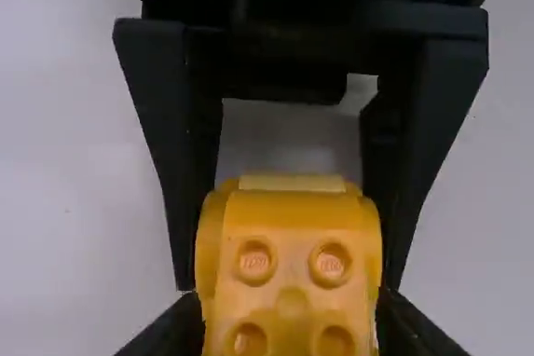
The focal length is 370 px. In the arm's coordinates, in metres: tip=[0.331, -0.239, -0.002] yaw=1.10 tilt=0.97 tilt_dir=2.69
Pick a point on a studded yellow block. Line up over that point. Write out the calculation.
Studded yellow block: at (293, 264)
Going straight down, the gripper lands at: (291, 310)
Error right in the picture ≈ 0.000 m
Error up in the picture ≈ 0.008 m
Picture right, in the arm's axes = (cos(yaw), sin(yaw)) = (cos(1.10), sin(1.10)) = (0.454, 0.891)
Picture up, in the arm's axes = (-sin(yaw), cos(yaw)) = (-0.891, 0.454)
Move = error right × picture right + error up × picture up = 0.000 × (0.454, 0.891) + 0.008 × (-0.891, 0.454) = (-0.007, 0.004) m
Target = tip + move = (0.331, -0.239) + (-0.007, 0.004) = (0.324, -0.235) m
Length of the move = √((-0.007)² + 0.004²) = 0.008 m
Already lined up (within 0.02 m)? 0.008 < 0.02, so yes
